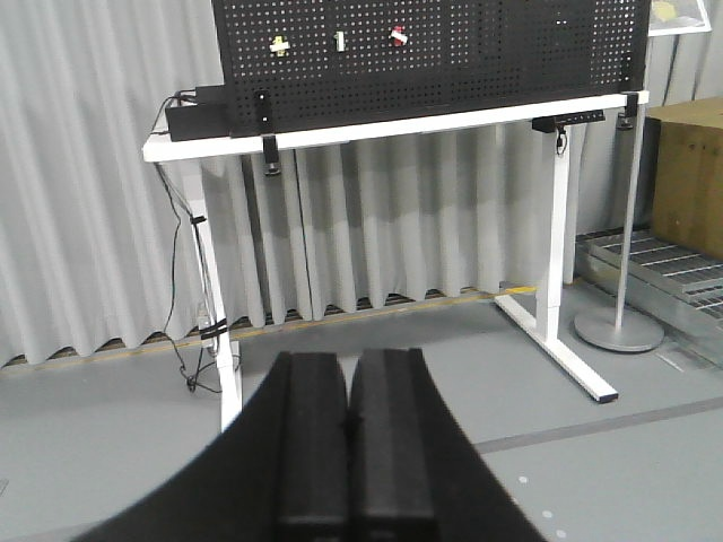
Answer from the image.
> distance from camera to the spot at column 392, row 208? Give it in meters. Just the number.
2.07
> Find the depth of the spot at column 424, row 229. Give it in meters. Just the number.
2.12
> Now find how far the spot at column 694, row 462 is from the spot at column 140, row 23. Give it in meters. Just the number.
1.93
